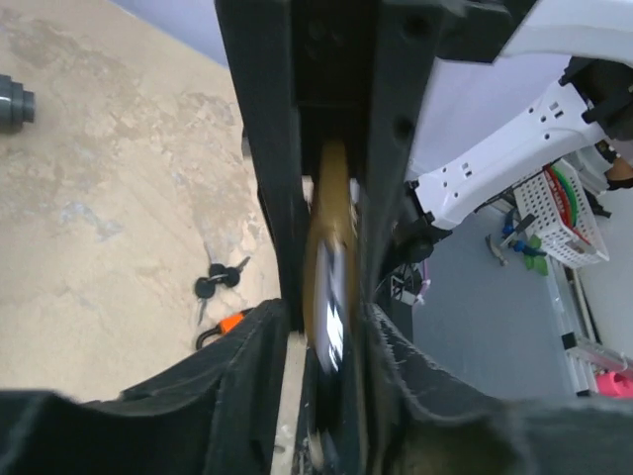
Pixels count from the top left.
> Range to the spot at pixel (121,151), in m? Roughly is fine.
0.51 m from the camera.
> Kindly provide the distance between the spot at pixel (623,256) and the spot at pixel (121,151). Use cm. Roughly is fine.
Somewhere around 282 cm.
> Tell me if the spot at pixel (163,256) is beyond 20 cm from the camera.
yes
